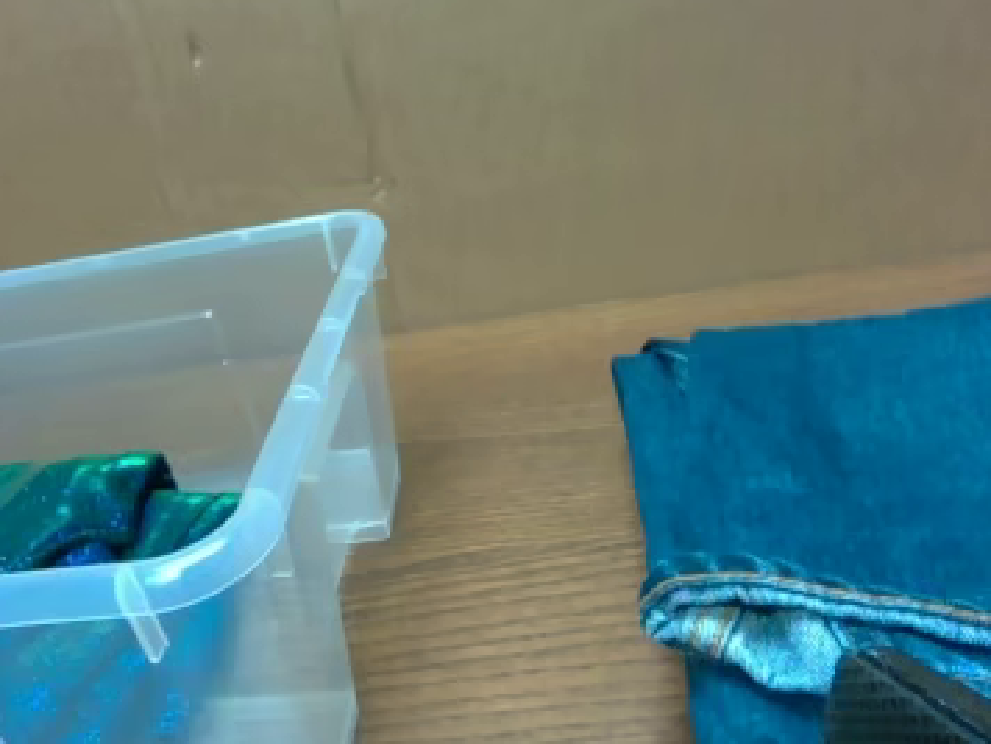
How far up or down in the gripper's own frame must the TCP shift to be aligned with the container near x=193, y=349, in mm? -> 123 millimeters down.
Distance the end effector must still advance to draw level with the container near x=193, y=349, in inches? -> About 14.5 inches.
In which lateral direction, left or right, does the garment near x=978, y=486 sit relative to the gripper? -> Right.
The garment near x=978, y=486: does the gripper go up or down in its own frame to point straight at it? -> Down.
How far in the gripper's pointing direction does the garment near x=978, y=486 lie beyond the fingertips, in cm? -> About 19.5 centimeters.
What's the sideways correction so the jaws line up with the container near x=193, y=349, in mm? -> 115 millimeters left.
